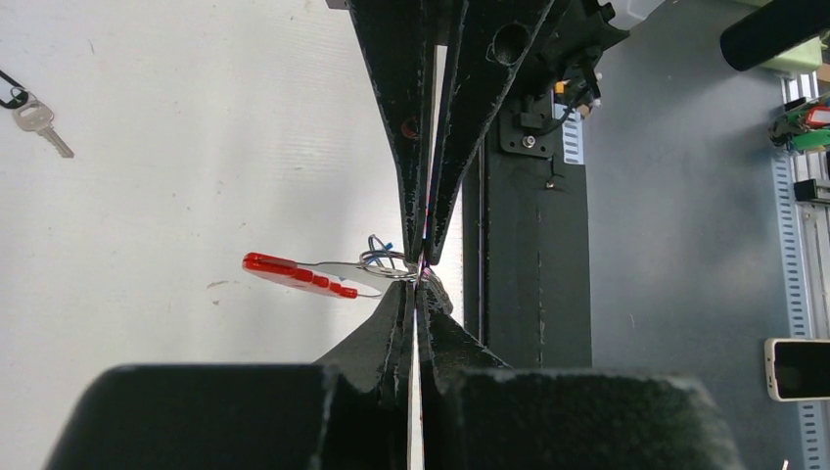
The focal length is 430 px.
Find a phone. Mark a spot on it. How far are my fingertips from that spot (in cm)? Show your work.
Where the fingertips would meet: at (416, 291), depth ≈ 14.9 cm
Phone: at (797, 361), depth ≈ 56.1 cm
Ahead = object depth - fingertip depth = 56.1 - 14.9 = 41.2 cm
Right of the fingertips ≈ 50.5 cm
Down from the fingertips ≈ 14.6 cm
Distance = √(ahead² + right² + down²) = √(41.2² + 50.5² + 14.6²) = 66.8 cm
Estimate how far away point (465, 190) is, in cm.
45.9
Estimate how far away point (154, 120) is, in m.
0.371
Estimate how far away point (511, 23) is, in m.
0.094
